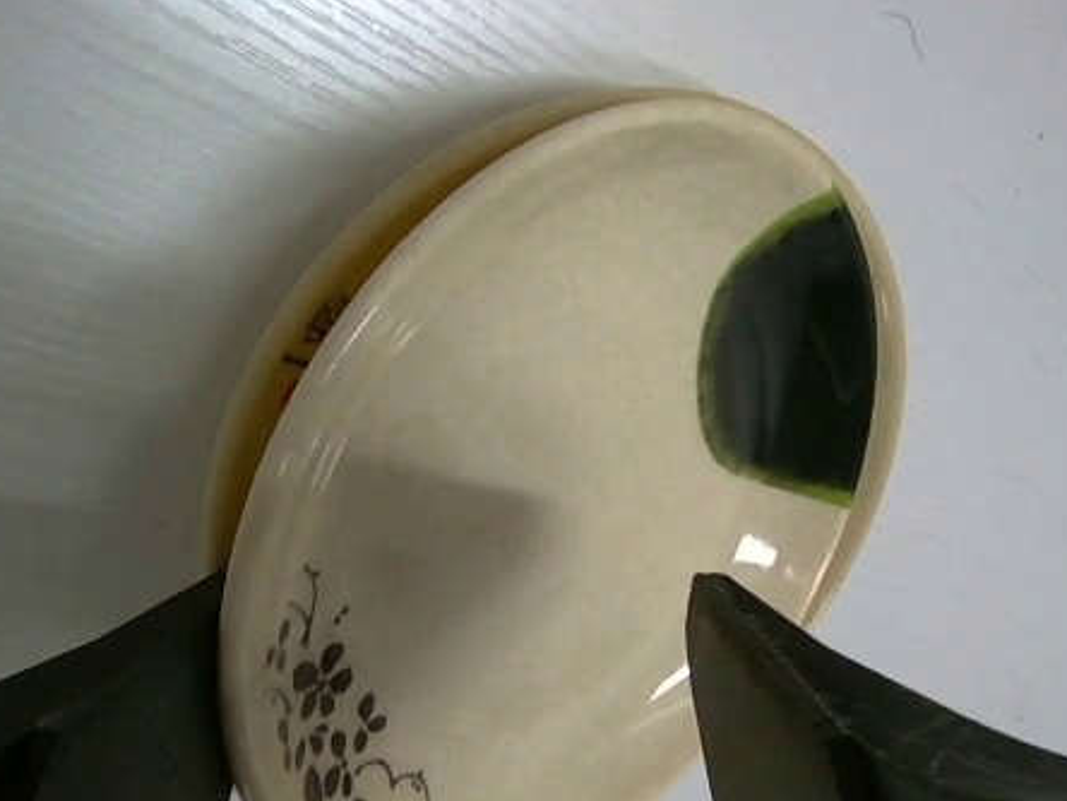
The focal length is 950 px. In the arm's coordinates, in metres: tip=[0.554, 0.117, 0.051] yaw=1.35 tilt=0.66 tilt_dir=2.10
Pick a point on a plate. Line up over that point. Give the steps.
Plate: at (611, 381)
Going straight down, the gripper lands at: (423, 541)
Gap right in the picture ≈ 0.039 m
Gap up in the picture ≈ 0.021 m
Picture right, in the arm's axes = (cos(yaw), sin(yaw)) = (cos(1.35), sin(1.35)) = (0.219, 0.976)
Picture up, in the arm's axes = (-sin(yaw), cos(yaw)) = (-0.976, 0.219)
Move = gap right * picture right + gap up * picture up = 0.039 * (0.219, 0.976) + 0.021 * (-0.976, 0.219) = (-0.012, 0.043) m
Target = tip + move = (0.554, 0.117) + (-0.012, 0.043) = (0.542, 0.160) m
Length of the move = sqrt((-0.012)^2 + 0.043^2) = 0.045 m
Already lined up (within 0.02 m)? 0.045 >= 0.02, so no
